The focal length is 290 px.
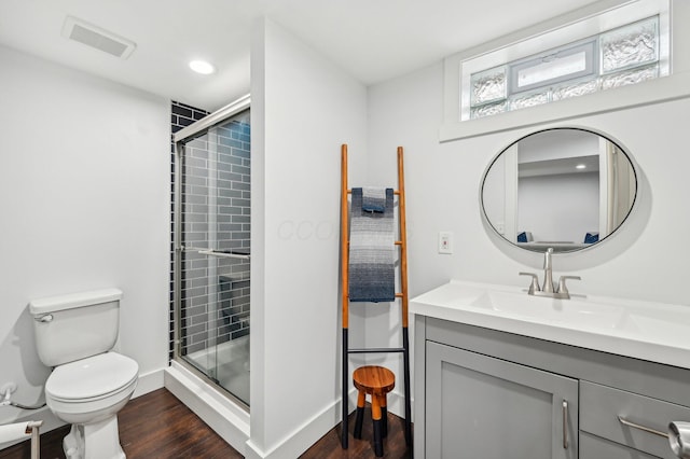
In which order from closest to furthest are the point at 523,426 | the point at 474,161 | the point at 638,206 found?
the point at 523,426, the point at 638,206, the point at 474,161

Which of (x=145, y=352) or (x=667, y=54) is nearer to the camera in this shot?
(x=667, y=54)

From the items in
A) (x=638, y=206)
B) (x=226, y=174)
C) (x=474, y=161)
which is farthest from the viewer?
(x=226, y=174)

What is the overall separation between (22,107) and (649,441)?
3072 millimetres

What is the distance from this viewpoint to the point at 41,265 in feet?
5.58

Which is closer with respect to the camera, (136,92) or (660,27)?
(660,27)

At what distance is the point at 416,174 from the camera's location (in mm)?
1850

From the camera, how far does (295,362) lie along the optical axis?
5.08 feet

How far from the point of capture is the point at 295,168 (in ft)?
5.02

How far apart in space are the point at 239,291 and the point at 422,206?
1.31 metres

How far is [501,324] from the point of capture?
1.06 metres

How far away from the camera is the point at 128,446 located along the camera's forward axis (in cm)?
161

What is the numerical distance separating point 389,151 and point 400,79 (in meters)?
0.47

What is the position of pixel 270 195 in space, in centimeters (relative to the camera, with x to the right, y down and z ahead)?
(-36, -16, 141)

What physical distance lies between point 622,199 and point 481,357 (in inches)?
36.3

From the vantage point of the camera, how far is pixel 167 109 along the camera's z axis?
7.31 feet

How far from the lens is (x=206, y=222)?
214 centimetres

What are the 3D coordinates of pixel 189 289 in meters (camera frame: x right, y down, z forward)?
(-1.22, 0.47, 2.28)

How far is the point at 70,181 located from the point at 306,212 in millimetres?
1505

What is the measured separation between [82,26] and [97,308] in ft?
5.06

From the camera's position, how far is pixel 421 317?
1275 millimetres

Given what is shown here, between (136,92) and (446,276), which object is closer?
(446,276)

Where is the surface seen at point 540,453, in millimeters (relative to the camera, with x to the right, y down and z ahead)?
(669, 765, 999)
